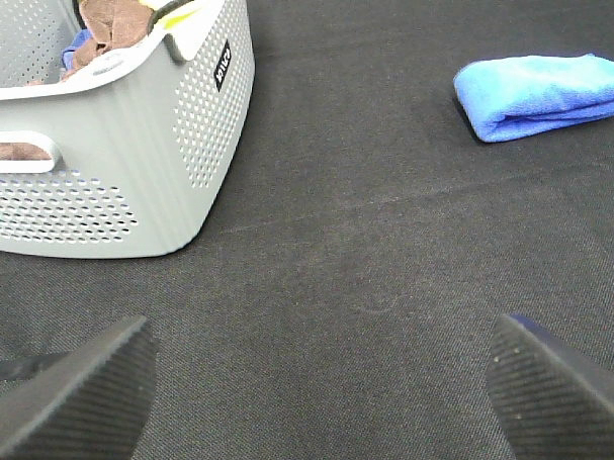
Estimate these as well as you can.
Gripper needs to go left or right to reach the perforated grey basket at (x=152, y=172)?
a) left
b) right
a
What distance is the perforated grey basket at (x=152, y=172) from the camera at?
a) 216 millimetres
b) 350 millimetres
b
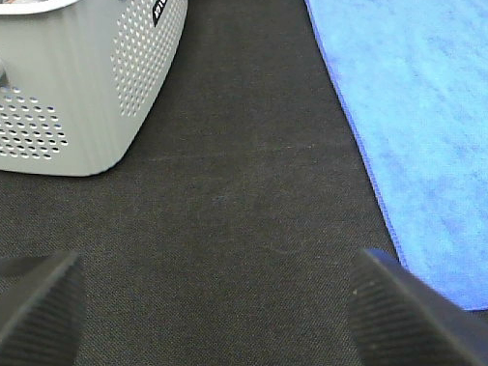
Gripper needs to go left or right to reach the basket at (x=54, y=94)?
a) right
b) left
b
What distance is the basket at (x=54, y=94) from the camera at?
a) 1246 millimetres
b) 650 millimetres
c) 177 millimetres
d) 339 millimetres
d
